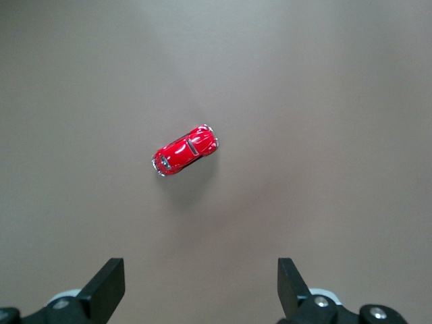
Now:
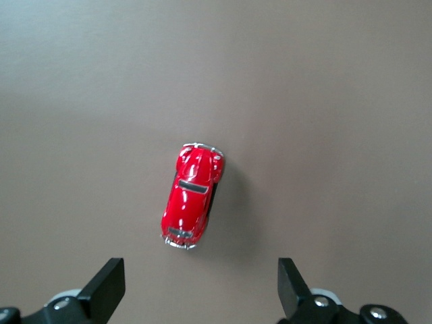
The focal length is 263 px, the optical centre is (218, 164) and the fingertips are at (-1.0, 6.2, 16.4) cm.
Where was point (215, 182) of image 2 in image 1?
[203, 155]
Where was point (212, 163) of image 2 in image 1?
[210, 145]
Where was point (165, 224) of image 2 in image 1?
[160, 152]
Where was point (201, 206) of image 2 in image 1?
[186, 160]
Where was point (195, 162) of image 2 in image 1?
[202, 137]
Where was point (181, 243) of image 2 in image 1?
[159, 168]
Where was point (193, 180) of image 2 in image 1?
[194, 144]
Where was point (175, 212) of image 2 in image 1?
[170, 151]
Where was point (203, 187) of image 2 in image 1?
[196, 151]
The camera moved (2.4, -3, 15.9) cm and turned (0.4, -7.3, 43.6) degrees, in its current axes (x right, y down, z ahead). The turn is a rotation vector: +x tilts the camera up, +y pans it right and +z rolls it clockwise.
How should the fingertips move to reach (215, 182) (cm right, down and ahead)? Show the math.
Match in image 1: (203, 155)
Lens distortion: small
Corrected for the turn = (203, 155) rotated by (-0.4, 7.3, -43.6) degrees = (232, 157)
Disparity in y = 157 - 182 = -25 px
Pixels from centre = 157 - 164 = -7 px
Depth = (focal length * move down - pixels from centre * move ahead) / disparity = (263 * (-3) - (-7) * 15.9) / (-25) = (-789 - (-111.3)) / (-25) = -677.7 / (-25) = 27.1 cm
Right of the camera = (x - centre x) * depth / focal length = (215 - 218) * 27.1 / 263 = -0.3 cm
Down from the camera = (y - centre y) * depth / focal length = (182 - 164) * 27.1 / 263 = 1.9 cm
Offset = (right, down, depth) - fingertips = (-0.3, 1.9, 27.1) - (-1.0, 6.2, 16.4) = (0.7, -4.3, 10.7) cm
Between the fingers? no
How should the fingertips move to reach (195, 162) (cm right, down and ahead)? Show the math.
Match in image 1: (202, 137)
Lens distortion: small
Corrected for the turn = (202, 137) rotated by (-0.4, 7.3, -43.6) degrees = (219, 145)
Disparity in x = 219 - 195 = 24 px
Pixels from centre = 219 - 218 = 1 px
Depth = (focal length * move right - pixels from centre * move ahead) / disparity = (263 * 2.4 - 1 * 15.9) / 24 = (631.2 - 15.9) / 24 = 615.3 / 24 = 25.6 cm
Right of the camera = (x - centre x) * depth / focal length = (195 - 218) * 25.6 / 263 = -2.2 cm
Down from the camera = (y - centre y) * depth / focal length = (162 - 164) * 25.6 / 263 = -0.2 cm
Offset = (right, down, depth) - fingertips = (-2.2, -0.2, 25.6) - (-1.0, 6.2, 16.4) = (-1.2, -6.4, 9.2) cm
Between the fingers? no
